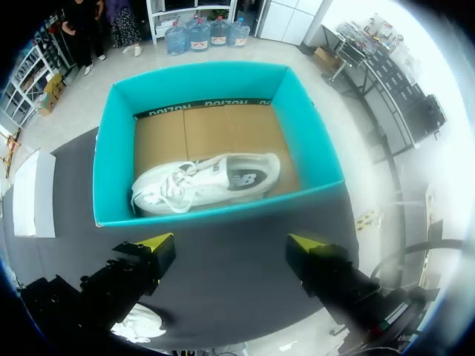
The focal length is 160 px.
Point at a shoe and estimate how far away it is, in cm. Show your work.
Pixel: (175, 187)
Endpoints: (202, 162), (208, 203)
Apparent size = sqrt((208 - 202)**2 + (203 - 162)**2) = 41 px
Real size ~ 6.8 cm
Depth = focal length * real size / apparent size = 160 * 6.8 / 41 = 26.5 cm
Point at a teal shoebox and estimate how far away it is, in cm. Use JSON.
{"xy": [213, 83], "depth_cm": 30.9}
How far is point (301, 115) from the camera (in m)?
0.302
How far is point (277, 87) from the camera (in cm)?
35.1
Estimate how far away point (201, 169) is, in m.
0.252
